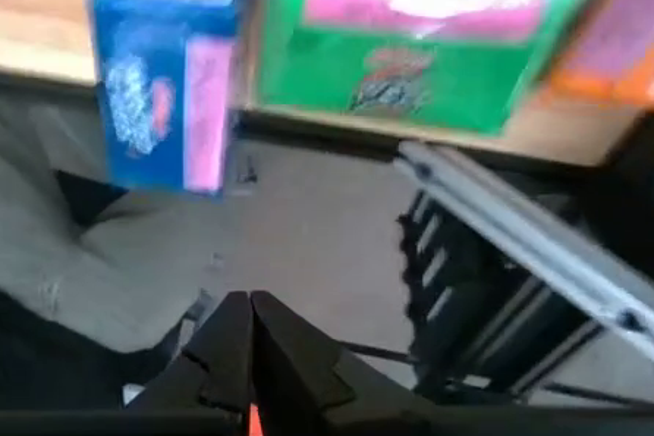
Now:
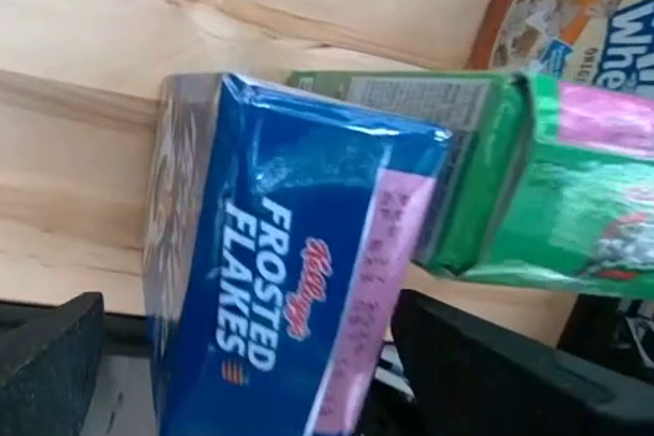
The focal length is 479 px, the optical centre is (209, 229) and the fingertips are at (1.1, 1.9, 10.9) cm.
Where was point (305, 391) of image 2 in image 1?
[175, 164]
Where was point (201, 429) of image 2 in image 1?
[128, 177]
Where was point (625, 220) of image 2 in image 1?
[377, 71]
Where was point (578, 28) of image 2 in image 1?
out of view
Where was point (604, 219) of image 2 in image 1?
[359, 70]
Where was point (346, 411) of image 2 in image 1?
[211, 176]
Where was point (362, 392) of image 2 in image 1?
[214, 168]
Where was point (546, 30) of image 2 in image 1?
out of view
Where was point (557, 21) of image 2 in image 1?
out of view
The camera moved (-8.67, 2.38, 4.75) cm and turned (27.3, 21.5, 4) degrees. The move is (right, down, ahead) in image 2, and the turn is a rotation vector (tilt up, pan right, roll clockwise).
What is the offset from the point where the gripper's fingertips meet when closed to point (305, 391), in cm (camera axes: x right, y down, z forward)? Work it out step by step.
Same point in image 1: (175, 164)
Lens distortion: small
With the camera's turn undone = (175, 164) rotated by (-27.3, -21.5, -4) degrees = (-28, 419)
Parallax in x = -28 - 305 = -333 px
Pixels from centre = -28 - 209 = -237 px
Depth = (focal length × move right - pixels from centre × move ahead) / parallax = (479 × (-8.67) - (-237) × 4.75) / (-333) = (-4152.93 - (-1125.75)) / (-333) = -3027.18 / (-333) = 9.1 cm
Right of the camera = (x - centre x) × depth / focal length = (305 - 209) × 9.1 / 479 = 1.8 cm
Down from the camera = (y - centre y) × depth / focal length = (391 - 229) × 9.1 / 479 = 3.1 cm
From the fingertips = (right, down, depth) - fingertips = (1.8, 3.1, 9.1) - (1.1, 1.9, 10.9) = (0.7, 1.2, -1.8) cm
Between the fingers? yes
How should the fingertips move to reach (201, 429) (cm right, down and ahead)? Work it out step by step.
Same point in image 1: (128, 177)
Lens distortion: small
With the camera's turn undone = (128, 177) rotated by (-27.3, -21.5, -4) degrees = (-94, 443)
Parallax in x = -94 - 201 = -295 px
Pixels from centre = -94 - 209 = -303 px
Depth = (focal length × move right - pixels from centre × move ahead) / parallax = (479 × (-8.67) - (-303) × 4.75) / (-295) = (-4152.93 - (-1439.25)) / (-295) = -2713.68 / (-295) = 9.2 cm
Right of the camera = (x - centre x) × depth / focal length = (201 - 209) × 9.2 / 479 = -0.2 cm
Down from the camera = (y - centre y) × depth / focal length = (429 - 229) × 9.2 / 479 = 3.8 cm
From the fingertips = (right, down, depth) - fingertips = (-0.2, 3.8, 9.2) - (1.1, 1.9, 10.9) = (-1.3, 1.9, -1.7) cm
Between the fingers? maybe
